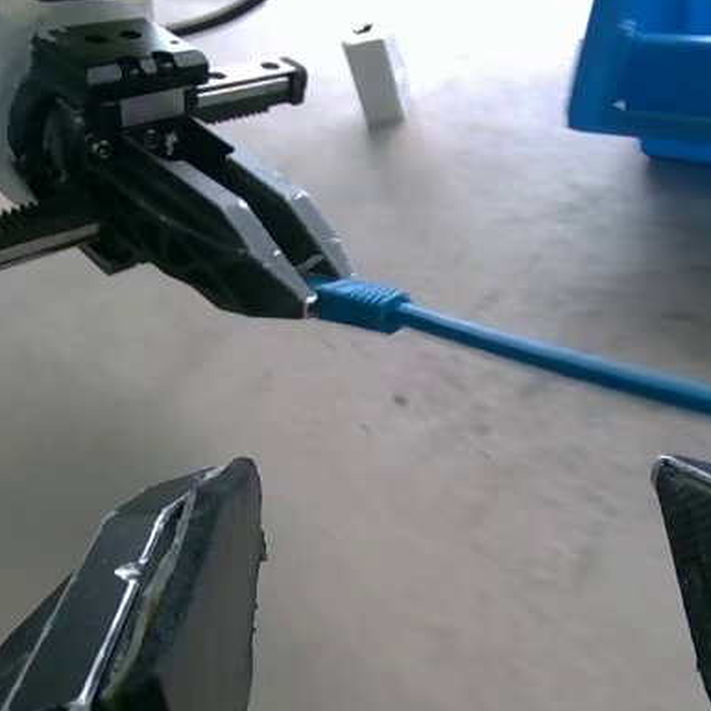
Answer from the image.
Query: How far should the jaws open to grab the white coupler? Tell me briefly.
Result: roughly 0.8 inches
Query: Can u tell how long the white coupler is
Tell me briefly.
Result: Roughly 1.6 inches at its longest.
